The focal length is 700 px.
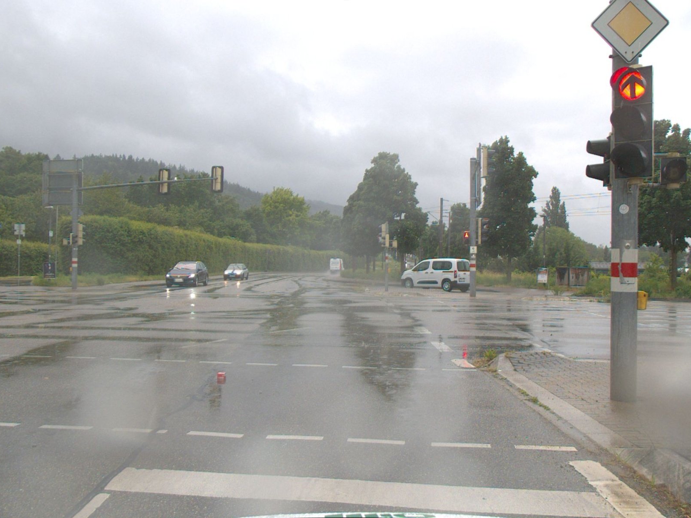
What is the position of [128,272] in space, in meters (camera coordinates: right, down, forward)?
(-15.65, 0.94, 50.30)

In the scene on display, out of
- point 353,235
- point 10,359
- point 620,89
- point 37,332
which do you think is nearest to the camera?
point 620,89

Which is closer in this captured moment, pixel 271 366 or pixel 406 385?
pixel 406 385

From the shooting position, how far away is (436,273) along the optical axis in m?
39.9

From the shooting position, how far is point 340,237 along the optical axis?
75679 millimetres

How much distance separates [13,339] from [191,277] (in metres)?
28.9

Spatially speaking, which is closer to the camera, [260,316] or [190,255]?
[260,316]

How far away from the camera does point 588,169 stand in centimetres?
785

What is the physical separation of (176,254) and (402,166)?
2091 cm

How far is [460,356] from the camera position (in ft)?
36.7

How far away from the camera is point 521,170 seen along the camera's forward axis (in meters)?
44.5

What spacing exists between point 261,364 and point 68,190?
105ft

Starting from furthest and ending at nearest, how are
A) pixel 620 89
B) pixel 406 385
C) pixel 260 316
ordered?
pixel 260 316
pixel 406 385
pixel 620 89

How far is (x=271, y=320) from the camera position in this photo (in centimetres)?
1738

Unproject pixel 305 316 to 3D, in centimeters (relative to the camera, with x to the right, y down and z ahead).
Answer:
(-109, 148, 1903)

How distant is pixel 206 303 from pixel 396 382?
15930mm

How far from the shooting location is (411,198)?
54.2m

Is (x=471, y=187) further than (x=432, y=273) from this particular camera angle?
No

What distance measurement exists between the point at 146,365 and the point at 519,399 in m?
5.24

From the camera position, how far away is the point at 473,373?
9.39 metres

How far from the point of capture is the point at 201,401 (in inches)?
293

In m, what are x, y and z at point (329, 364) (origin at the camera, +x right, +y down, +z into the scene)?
(-0.24, 1.49, 10.38)

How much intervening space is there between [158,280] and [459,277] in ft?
71.3
